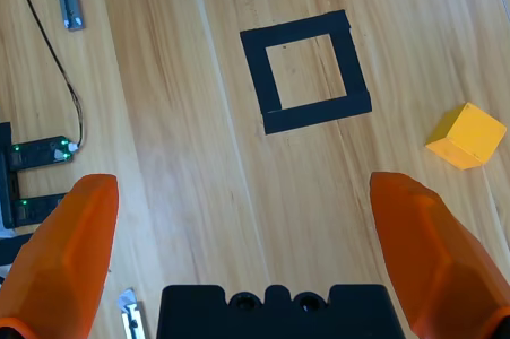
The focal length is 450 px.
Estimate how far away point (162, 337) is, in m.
0.074
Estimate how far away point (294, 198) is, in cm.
40.2
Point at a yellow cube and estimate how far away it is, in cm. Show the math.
Location: (467, 137)
Opposite edges: (441, 120), (491, 153)
Size in pixels = sqrt((491 - 441)^2 + (153 - 120)^2) = 60 px
True size: about 4.9 cm
Depth = focal length * true size / size in pixels = 450 * 4.9 / 60 = 36.8 cm
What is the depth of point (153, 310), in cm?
38.9
